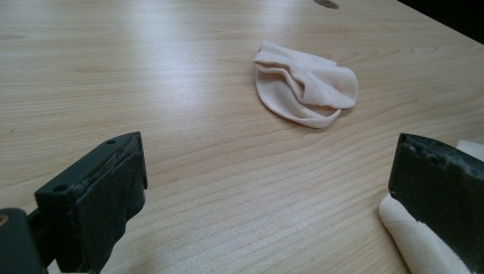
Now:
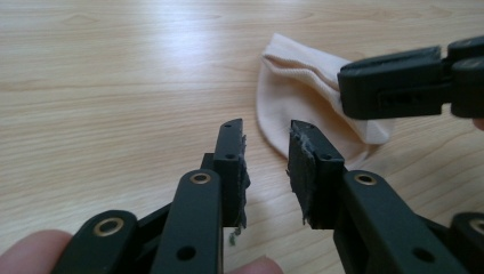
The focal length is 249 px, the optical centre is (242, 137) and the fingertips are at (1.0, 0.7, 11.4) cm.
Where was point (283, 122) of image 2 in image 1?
[277, 95]
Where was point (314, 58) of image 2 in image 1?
[293, 58]
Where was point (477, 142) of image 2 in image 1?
[419, 107]
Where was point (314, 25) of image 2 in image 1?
[291, 36]
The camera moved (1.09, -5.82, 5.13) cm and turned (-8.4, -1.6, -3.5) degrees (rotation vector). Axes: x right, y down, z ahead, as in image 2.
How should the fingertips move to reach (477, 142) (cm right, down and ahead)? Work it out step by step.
In image 1: (419, 107)
Lens distortion: small
With the camera's turn undone = (419, 107) rotated by (8.4, 1.6, 3.5) degrees = (437, 80)
Disparity in y = 80 − 142 = -62 px
Pixels from centre = 80 − 137 = -57 px
Depth = (focal length × move down − pixels from centre × move ahead) ÷ disparity = (249 × (-5.82) − (-57) × 5.13) ÷ (-62) = (-1449.18 − (-292.41)) ÷ (-62) = -1156.77 ÷ (-62) = 18.7 cm
Right of the camera ≈ 17.9 cm
Down from the camera ≈ 0.4 cm
From the fingertips = (right, down, depth) − fingertips = (17.9, 0.4, 18.7) − (1.0, 0.7, 11.4) = (16.9, -0.3, 7.3) cm
Is that point where the fingertips would close? no
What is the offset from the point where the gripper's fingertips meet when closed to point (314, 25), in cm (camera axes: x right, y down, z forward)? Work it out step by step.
In image 1: (291, 36)
Lens distortion: small
With the camera's turn undone = (291, 36) rotated by (8.4, 1.6, 3.5) degrees = (310, -7)
Disparity in y = -7 − 25 = -32 px
Pixels from centre = -7 − 137 = -144 px
Depth = (focal length × move down − pixels from centre × move ahead) ÷ disparity = (249 × (-5.82) − (-144) × 5.13) ÷ (-32) = (-1449.18 − (-738.72)) ÷ (-32) = -710.46 ÷ (-32) = 22.2 cm
Right of the camera = (x − centre x) × depth ÷ focal length = (314 − 242) × 22.2 ÷ 249 = 6.4 cm
Down from the camera = (y − centre y) × depth ÷ focal length = (25 − 137) × 22.2 ÷ 249 = -10.0 cm
From the fingertips = (right, down, depth) − fingertips = (6.4, -10.0, 22.2) − (1.0, 0.7, 11.4) = (5.4, -10.7, 10.8) cm
Is that point where the fingertips would close? no
